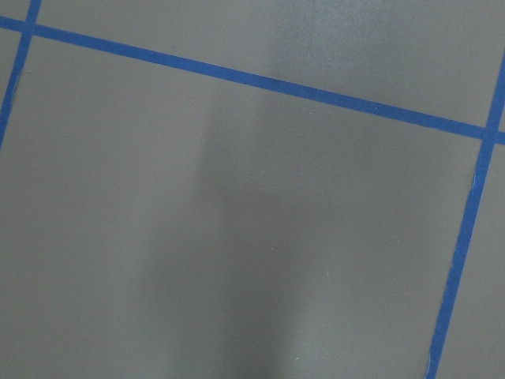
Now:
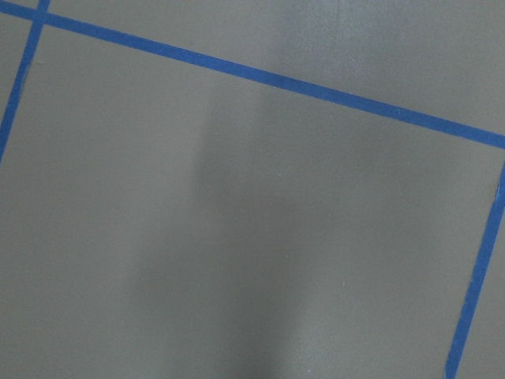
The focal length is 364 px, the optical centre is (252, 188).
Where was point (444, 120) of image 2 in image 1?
[419, 113]
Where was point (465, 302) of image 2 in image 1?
[446, 288]
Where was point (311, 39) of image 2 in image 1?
[289, 41]
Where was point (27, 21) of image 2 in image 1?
[16, 33]
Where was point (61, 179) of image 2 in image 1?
[53, 183]
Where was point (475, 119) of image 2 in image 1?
[449, 111]
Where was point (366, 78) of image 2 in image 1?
[343, 76]
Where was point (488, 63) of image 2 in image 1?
[460, 57]
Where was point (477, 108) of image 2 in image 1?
[451, 101]
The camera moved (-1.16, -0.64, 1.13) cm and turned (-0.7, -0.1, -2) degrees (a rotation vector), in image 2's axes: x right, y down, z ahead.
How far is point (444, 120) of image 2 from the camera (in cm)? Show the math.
In image 1: (419, 113)
Lens distortion: small
Without the rotation = (419, 113) rotated by (0.7, 0.1, 2) degrees = (423, 114)
Disparity in x = 423 - 444 = -21 px
Pixels from centre = 423 - 252 = 171 px
Depth = (focal length * move right - pixels from centre * move ahead) / disparity = (364 * (-1.16) - 171 * 1.13) / (-21) = (-422.24 - 193.23) / (-21) = -615.47 / (-21) = 29.3 cm
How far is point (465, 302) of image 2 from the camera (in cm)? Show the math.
In image 1: (446, 288)
Lens distortion: small
Without the rotation = (446, 288) rotated by (0.7, 0.1, 2) degrees = (443, 290)
Disparity in x = 443 - 465 = -22 px
Pixels from centre = 443 - 252 = 191 px
Depth = (focal length * move right - pixels from centre * move ahead) / disparity = (364 * (-1.16) - 191 * 1.13) / (-22) = (-422.24 - 215.83) / (-22) = -638.07 / (-22) = 29.0 cm
